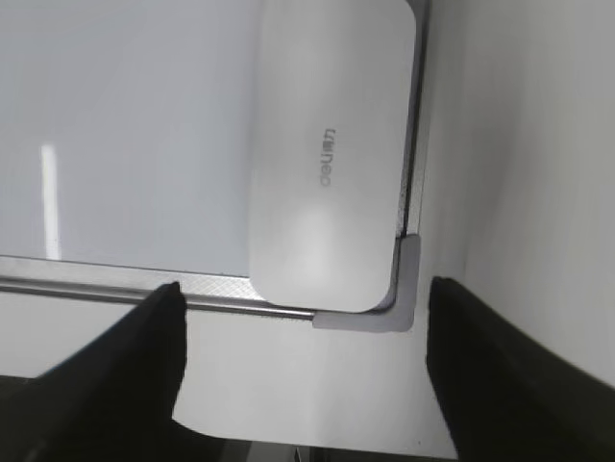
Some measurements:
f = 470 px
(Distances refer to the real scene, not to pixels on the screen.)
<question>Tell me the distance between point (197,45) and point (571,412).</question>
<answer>21.3 cm</answer>
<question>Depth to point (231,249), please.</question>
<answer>24.0 cm</answer>
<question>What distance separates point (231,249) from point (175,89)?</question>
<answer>8.3 cm</answer>
